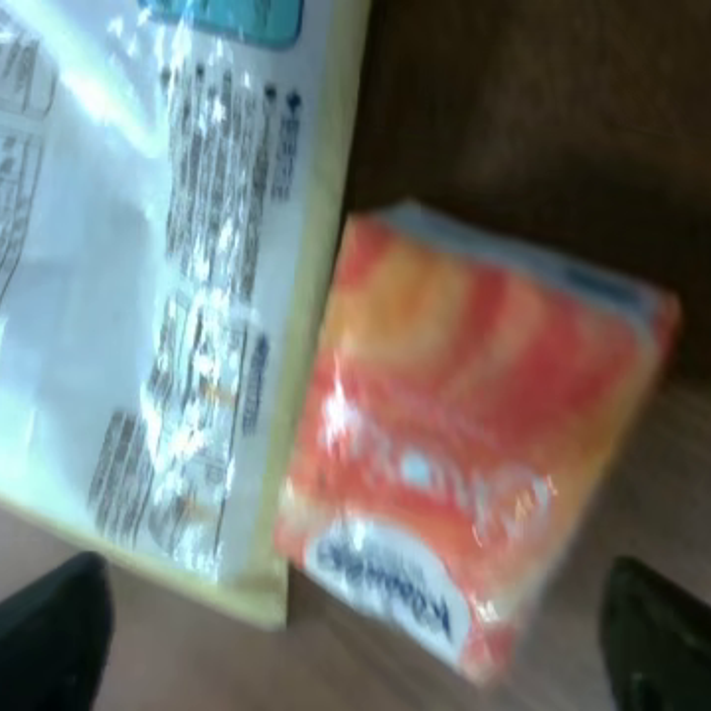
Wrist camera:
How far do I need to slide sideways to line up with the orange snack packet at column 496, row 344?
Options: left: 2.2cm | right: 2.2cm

right: 2.2cm

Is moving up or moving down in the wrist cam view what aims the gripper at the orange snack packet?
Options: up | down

up

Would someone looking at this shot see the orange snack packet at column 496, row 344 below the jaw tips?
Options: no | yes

no

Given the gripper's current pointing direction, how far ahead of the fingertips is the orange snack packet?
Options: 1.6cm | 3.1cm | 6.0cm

1.6cm

